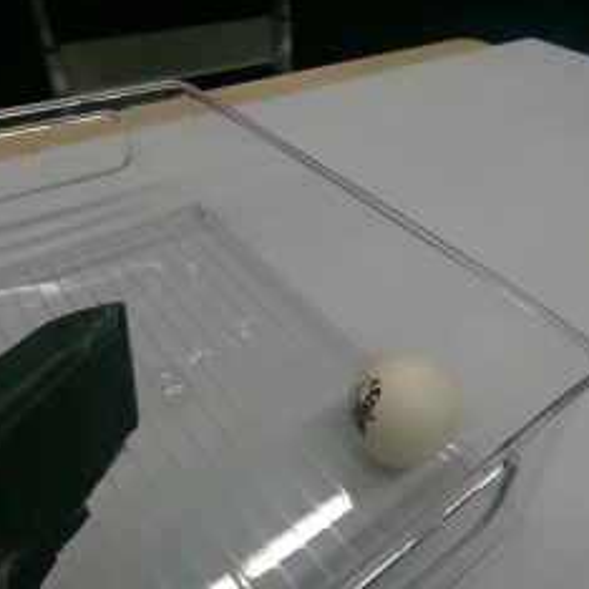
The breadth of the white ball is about 0.04 m.
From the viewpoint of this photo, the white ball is 0.18 m away.
